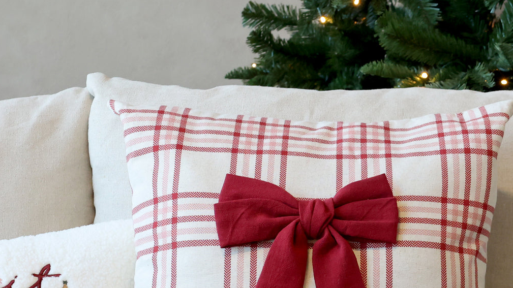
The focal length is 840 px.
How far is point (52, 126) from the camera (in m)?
1.179
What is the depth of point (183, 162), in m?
0.964
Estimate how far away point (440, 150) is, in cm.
95.5
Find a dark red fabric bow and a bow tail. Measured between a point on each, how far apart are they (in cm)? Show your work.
Dark red fabric bow: pixel (291, 244), depth ~ 90.9 cm
Bow tail: pixel (340, 285), depth ~ 89.8 cm
Offset in the image plane ~ 6.8 cm
Depth offset = 90.9 - 89.8 = 1.1 cm
Total distance = sqrt(offset in the image plane**2 + depth offset**2) = sqrt(6.8**2 + 1.1**2) = 6.9 cm
